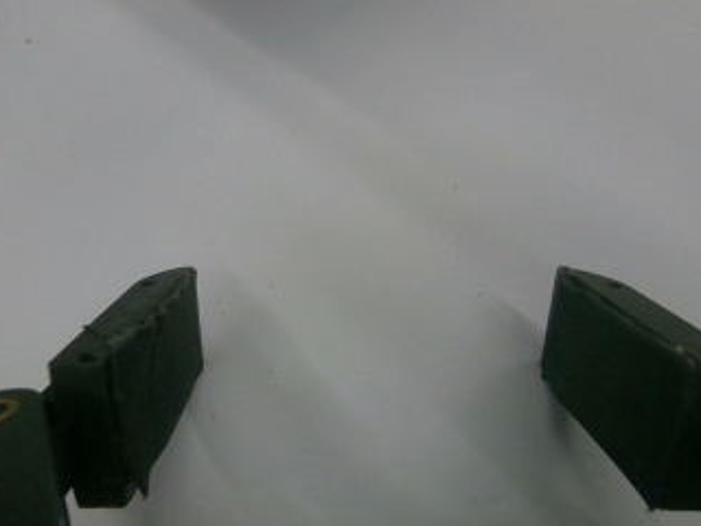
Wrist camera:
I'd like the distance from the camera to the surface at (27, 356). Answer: ~4.1 in
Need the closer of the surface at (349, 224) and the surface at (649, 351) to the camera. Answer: the surface at (649, 351)
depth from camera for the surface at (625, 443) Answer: ~2.9 in
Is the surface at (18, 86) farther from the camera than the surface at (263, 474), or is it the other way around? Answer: the surface at (18, 86)
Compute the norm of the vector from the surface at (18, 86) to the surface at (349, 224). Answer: ~4.5 in
